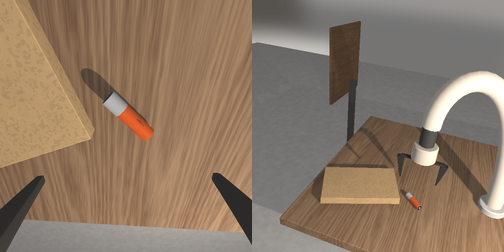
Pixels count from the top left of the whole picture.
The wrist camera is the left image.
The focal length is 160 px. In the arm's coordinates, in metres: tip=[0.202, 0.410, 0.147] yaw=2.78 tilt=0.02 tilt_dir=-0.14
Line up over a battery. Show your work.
Battery: at (128, 116)
Where the gripper would land: (128, 122)
Gap right in the picture ≈ -0.001 m
Gap up in the picture ≈ 0.007 m
Picture right, in the arm's axes = (cos(yaw), sin(yaw)) = (cos(2.78), sin(2.78)) = (-0.935, 0.354)
Picture up, in the arm's axes = (-sin(yaw), cos(yaw)) = (-0.354, -0.935)
Move = gap right × picture right + gap up × picture up = -0.001 × (-0.935, 0.354) + 0.007 × (-0.354, -0.935) = (-0.002, -0.007) m
Goal = tip + move = (0.202, 0.410) + (-0.002, -0.007) = (0.200, 0.403) m
Length of the move = √((-0.002)² + (-0.007)²) = 0.007 m
Lined up to begin with (within 0.02 m)? 0.007 < 0.02, so yes
